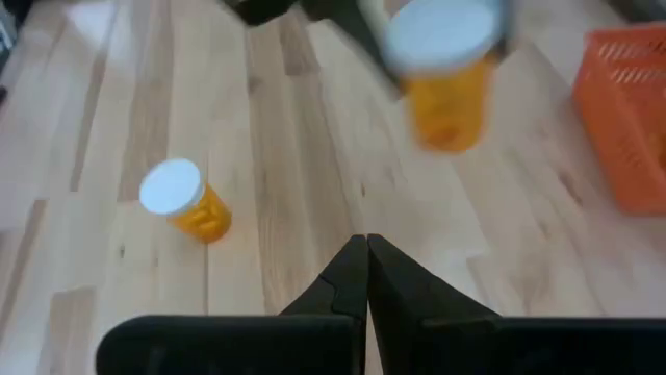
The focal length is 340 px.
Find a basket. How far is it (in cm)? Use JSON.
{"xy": [622, 123], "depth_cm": 23.4}
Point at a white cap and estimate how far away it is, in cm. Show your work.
Location: (172, 189)
Edges: (143, 206), (198, 170)
Size in the image = √((198 - 143)² + (206 - 170)²) = 66 px
Physical size ≈ 4.3 cm
Distance from the camera = focal length × physical size / size in the image = 340 × 4.3 / 66 = 22.2 cm
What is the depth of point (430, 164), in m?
0.295
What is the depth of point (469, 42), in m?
0.129
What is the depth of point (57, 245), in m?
0.300
